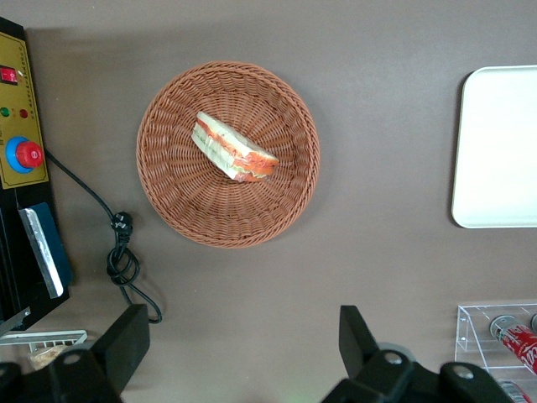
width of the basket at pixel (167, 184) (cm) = 29.1
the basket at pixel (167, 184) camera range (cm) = 56.0
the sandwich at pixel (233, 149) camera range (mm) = 452
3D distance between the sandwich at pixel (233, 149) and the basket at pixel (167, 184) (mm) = 172
